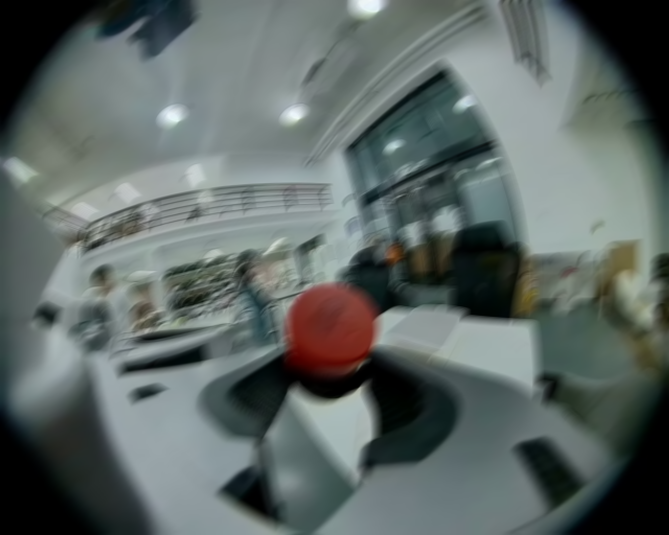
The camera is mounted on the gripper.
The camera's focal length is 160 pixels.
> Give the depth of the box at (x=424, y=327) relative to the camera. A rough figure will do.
46 cm from the camera.
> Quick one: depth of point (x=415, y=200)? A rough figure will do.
I'd say 312 cm.
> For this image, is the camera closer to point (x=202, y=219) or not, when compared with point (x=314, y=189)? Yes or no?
Yes
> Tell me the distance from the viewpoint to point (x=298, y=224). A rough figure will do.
About 433 cm from the camera.
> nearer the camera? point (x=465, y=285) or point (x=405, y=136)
Point (x=465, y=285).
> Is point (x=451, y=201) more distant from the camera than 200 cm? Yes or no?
Yes
